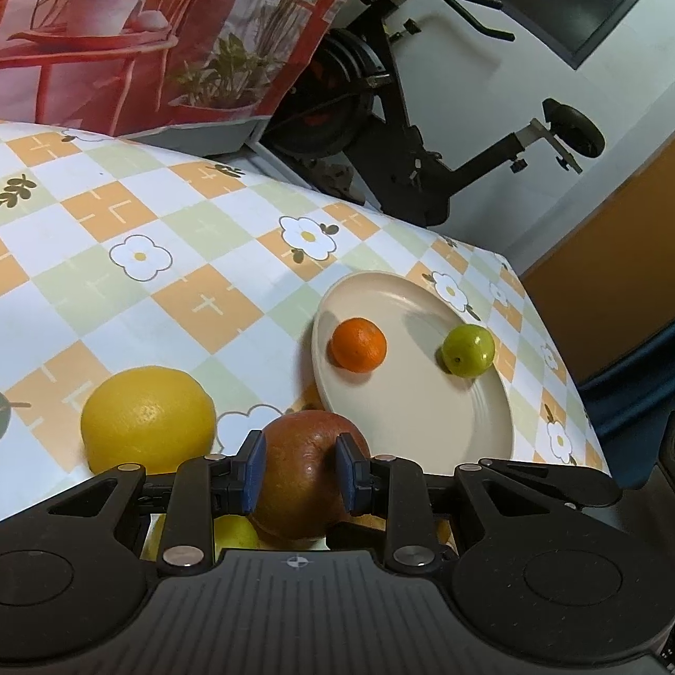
Q1. In this frame rotated by 180 degrees, is the lemon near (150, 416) to the right or left of the green fruit near (467, 350)?
A1. right

Q2. First claim: the lemon is not nearer the camera than the small mandarin near (357, 342). Second claim: the small mandarin near (357, 342) is not nearer the camera than the lemon. Which is mistaken, the first claim or the second claim?
A2. the first claim

Q3. From the camera's viewpoint, on which side of the small mandarin near (357, 342) is the lemon not located: left or right?
A3. right

Q4. Would a gripper entering from the left border of the photo reach the green fruit near (467, 350) sooner than one entering from the right border?
A4. no

Q5. Would the camera flash's light be stronger by the time it reached the small mandarin near (357, 342) than at the lemon?
A5. no

